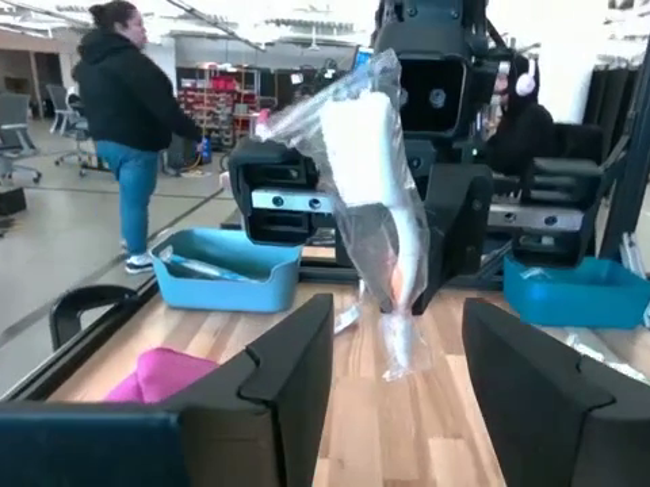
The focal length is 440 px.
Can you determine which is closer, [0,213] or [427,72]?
[427,72]

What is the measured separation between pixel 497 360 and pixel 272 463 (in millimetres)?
48

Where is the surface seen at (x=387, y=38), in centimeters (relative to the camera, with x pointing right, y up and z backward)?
(3.1, 10.2, -21.5)

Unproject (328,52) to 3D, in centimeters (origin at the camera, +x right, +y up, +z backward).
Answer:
(4.4, 207.4, -476.2)

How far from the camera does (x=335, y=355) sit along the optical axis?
1.727 feet

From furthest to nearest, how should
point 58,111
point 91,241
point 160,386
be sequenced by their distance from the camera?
point 58,111 → point 91,241 → point 160,386

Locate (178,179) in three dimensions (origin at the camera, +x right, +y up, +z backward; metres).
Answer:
(-1.817, 0.800, -5.620)

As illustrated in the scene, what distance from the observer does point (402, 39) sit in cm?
21.2

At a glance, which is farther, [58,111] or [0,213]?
[58,111]

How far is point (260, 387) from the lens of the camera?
64mm

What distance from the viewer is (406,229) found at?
123 millimetres

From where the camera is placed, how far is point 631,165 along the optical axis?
2.066 ft

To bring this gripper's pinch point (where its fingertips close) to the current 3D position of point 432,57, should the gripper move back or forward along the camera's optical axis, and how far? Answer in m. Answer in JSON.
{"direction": "forward", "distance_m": 0.095}

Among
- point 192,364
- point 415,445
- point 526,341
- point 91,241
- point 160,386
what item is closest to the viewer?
point 526,341

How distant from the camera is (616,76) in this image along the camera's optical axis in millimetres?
4078

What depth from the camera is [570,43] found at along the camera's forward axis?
412.5cm

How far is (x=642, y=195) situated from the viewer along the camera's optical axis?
63.9 centimetres

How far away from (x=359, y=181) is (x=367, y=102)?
0.063 feet

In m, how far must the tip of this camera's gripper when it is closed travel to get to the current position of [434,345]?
0.471

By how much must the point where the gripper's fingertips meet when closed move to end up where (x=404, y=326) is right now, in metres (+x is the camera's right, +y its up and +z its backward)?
(0.011, -0.012, -0.057)

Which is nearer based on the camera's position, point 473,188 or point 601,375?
point 601,375

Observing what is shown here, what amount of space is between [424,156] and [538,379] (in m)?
0.168

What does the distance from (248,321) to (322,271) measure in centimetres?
18.2

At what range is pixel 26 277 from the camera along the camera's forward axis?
3.080 m

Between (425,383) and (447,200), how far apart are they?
13.13 inches

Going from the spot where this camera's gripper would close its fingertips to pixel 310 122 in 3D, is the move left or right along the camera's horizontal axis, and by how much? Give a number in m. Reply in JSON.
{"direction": "left", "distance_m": 0.022}

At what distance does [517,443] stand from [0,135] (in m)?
6.066
